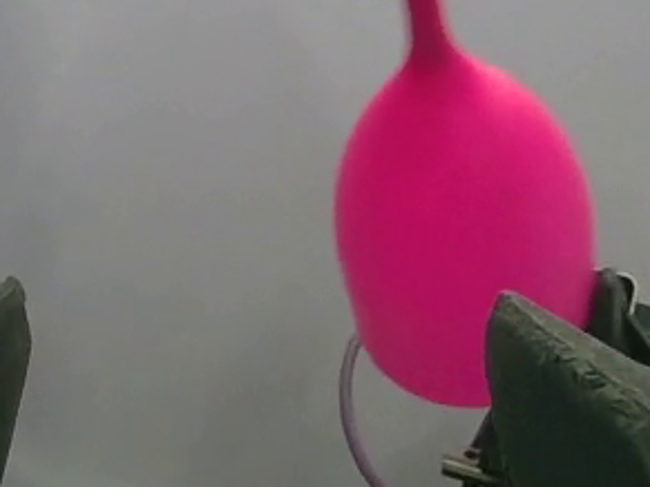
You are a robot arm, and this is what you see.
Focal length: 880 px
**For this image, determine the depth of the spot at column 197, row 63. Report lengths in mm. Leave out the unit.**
772

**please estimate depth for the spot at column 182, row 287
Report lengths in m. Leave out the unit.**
0.852

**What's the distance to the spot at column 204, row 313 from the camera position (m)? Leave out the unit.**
0.860

